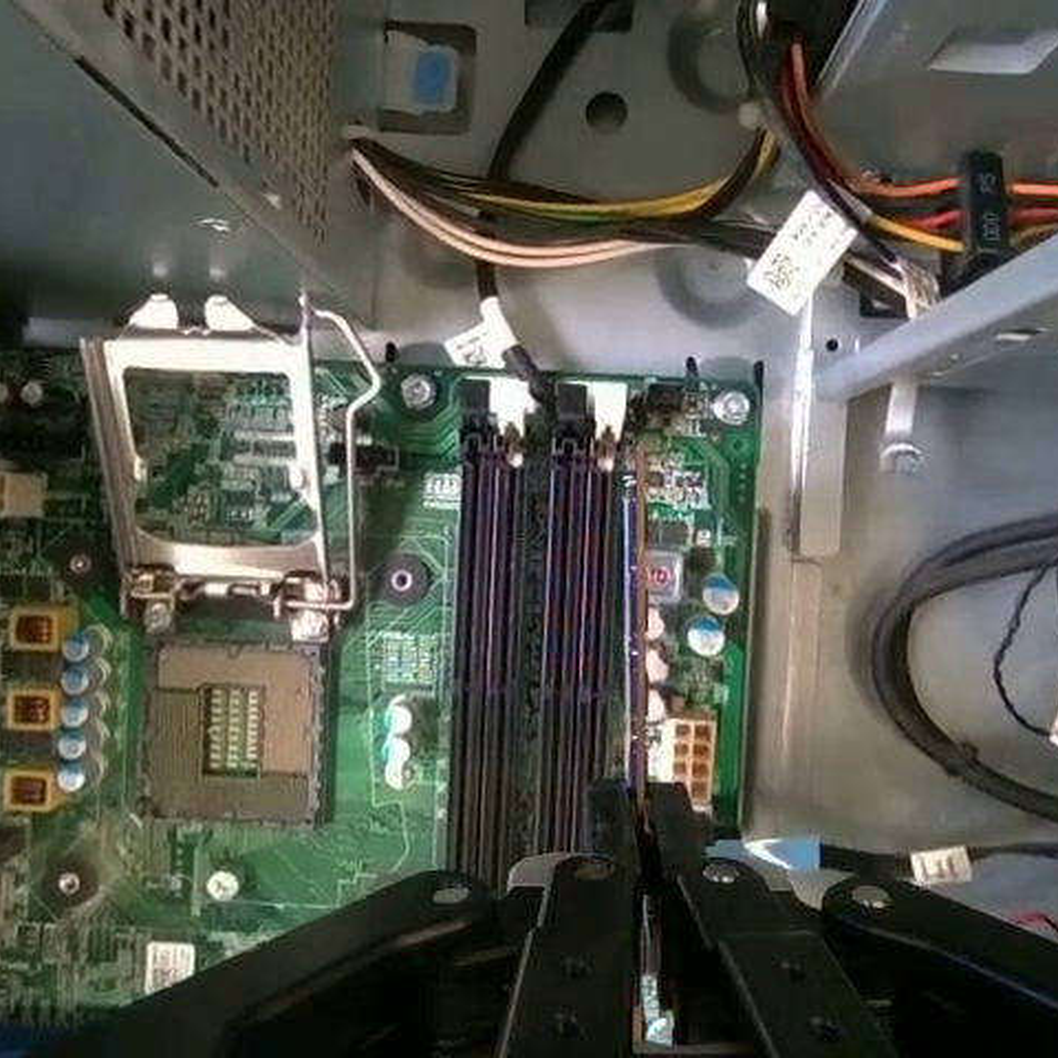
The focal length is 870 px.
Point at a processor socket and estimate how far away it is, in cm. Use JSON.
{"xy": [225, 717], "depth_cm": 20.1}
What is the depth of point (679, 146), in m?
0.21
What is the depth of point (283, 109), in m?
0.14
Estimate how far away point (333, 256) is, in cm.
17.5
